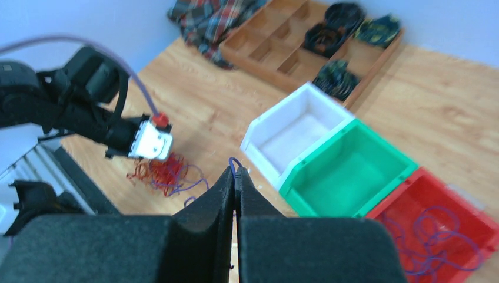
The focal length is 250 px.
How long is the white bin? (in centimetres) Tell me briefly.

Looks like 18.5 centimeters.

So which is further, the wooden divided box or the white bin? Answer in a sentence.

The wooden divided box is more distant.

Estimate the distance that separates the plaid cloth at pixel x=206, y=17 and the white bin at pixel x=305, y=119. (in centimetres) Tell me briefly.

About 43.1 centimeters, straight-line.

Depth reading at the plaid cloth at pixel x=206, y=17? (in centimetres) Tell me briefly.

72.6 centimeters from the camera.

